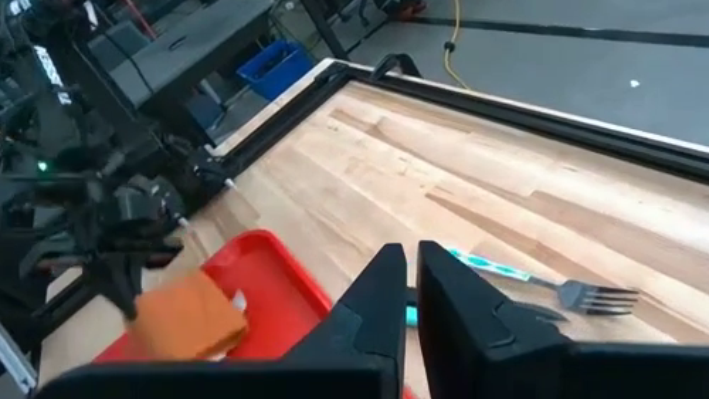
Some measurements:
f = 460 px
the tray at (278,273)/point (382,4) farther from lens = point (382,4)
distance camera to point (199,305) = 0.570 meters
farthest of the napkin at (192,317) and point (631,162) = the napkin at (192,317)
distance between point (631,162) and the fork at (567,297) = 0.166 meters
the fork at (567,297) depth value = 0.386 meters
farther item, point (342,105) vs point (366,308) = point (342,105)
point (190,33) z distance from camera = 1.375 meters
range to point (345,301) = 0.073 meters
